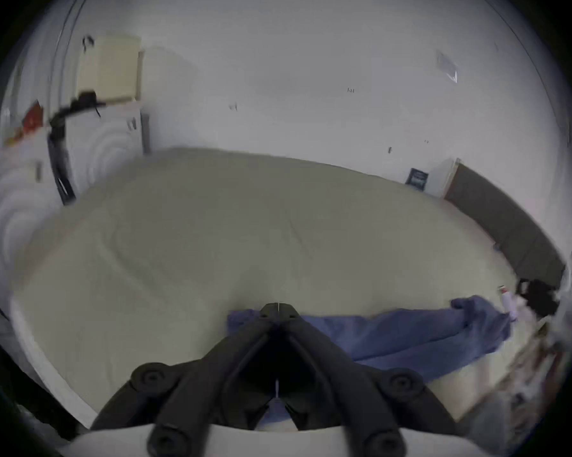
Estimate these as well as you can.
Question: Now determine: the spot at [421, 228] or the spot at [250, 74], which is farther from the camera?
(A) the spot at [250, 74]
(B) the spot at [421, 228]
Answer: A

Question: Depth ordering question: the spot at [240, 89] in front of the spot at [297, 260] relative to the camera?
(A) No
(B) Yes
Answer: A

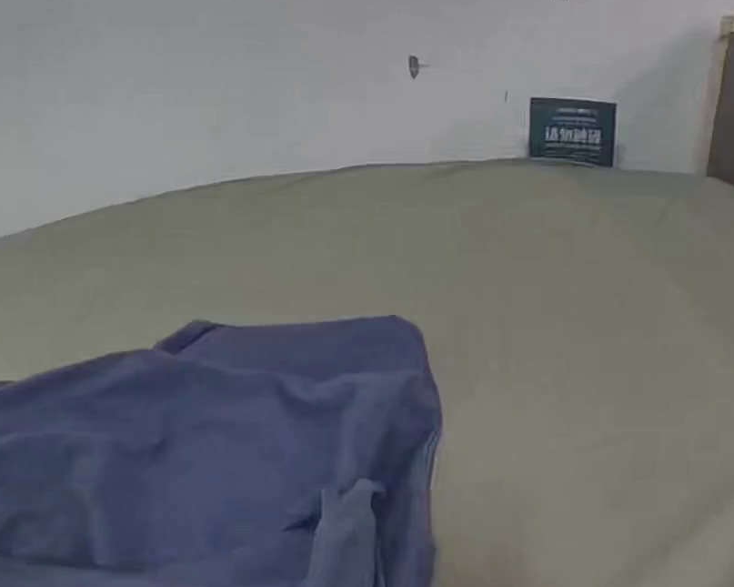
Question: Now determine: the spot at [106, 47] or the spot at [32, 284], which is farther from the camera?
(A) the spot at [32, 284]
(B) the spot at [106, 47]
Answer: B

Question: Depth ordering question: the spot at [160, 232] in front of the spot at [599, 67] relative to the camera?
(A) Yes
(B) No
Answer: A

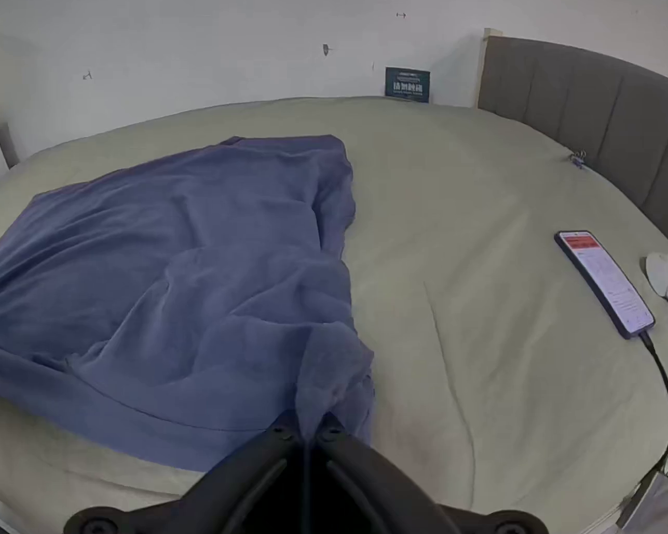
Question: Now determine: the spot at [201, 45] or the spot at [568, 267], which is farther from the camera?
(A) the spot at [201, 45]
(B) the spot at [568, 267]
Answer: A

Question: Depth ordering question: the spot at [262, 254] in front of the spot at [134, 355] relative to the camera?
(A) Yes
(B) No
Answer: B

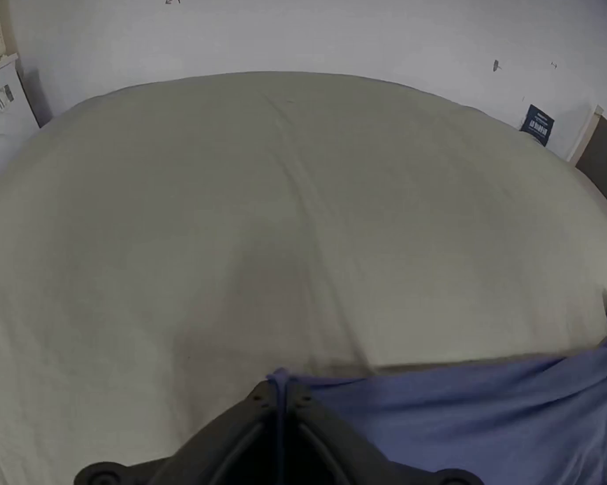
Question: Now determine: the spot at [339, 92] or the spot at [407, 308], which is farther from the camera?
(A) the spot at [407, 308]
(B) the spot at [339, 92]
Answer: B

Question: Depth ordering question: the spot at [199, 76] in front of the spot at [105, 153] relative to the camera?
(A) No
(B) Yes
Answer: A

